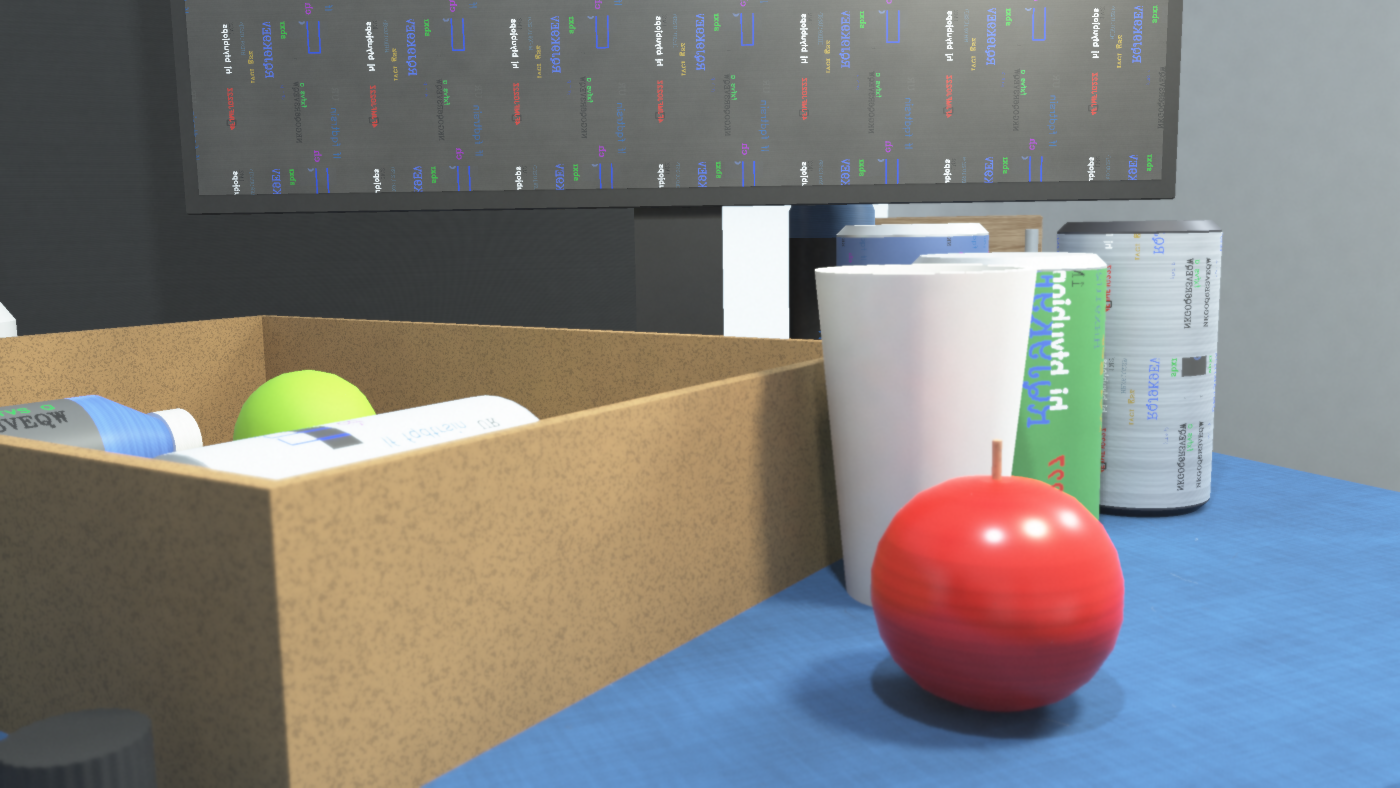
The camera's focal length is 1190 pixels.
> Compute the norm of the vector from the monitor located at (672,111) to the cup located at (917,385). Give it in mm.
About 406 millimetres.
> Depth to the cup located at (917,385), please. Give it in mm.
About 360 millimetres.
> Pick the farther one: the can located at (1156,360) or the surface at (335,273).
The surface at (335,273).
> What's the depth of the monitor located at (672,111) in this frame, in mm?
About 720 millimetres.
> Please tell me the depth of the surface at (933,263) as seen from the camera. Give it in mm.
About 445 millimetres.
> Say whether the surface at (316,531) is located less than 400 millimetres from the camera that shot this.
Yes.
